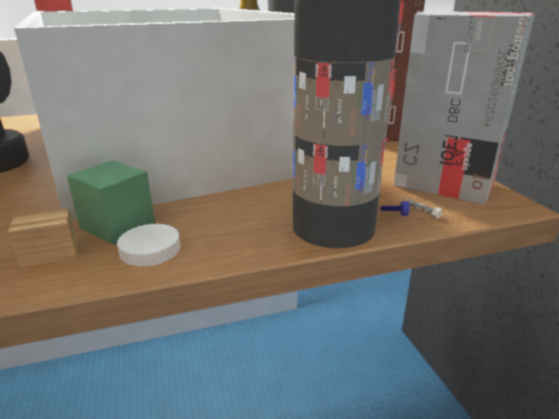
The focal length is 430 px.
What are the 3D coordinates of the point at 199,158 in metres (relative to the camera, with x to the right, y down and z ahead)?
(-0.082, -0.053, 0.438)

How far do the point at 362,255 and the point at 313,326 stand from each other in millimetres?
1054

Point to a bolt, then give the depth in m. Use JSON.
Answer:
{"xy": [426, 209], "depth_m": 0.411}

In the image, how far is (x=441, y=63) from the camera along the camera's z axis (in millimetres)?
401

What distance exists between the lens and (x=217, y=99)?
1.381ft

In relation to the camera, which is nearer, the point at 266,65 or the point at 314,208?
the point at 314,208

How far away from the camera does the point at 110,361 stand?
1232 mm

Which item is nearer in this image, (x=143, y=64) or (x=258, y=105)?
(x=143, y=64)

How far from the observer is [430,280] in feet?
3.779

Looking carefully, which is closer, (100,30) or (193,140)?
(100,30)

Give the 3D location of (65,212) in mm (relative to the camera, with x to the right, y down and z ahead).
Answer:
(-175, 2, 347)

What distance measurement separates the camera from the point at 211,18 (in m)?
0.758

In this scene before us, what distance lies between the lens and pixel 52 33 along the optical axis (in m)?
0.341

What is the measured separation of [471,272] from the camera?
38.88 inches

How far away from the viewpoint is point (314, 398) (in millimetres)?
1116

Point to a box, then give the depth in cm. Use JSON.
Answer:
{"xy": [459, 100], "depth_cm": 40.5}

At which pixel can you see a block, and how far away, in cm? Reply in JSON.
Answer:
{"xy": [111, 200], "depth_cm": 35.2}

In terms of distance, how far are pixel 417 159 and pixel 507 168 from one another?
49.8cm

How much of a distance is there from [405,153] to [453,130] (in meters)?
0.054

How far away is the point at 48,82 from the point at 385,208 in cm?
31.6
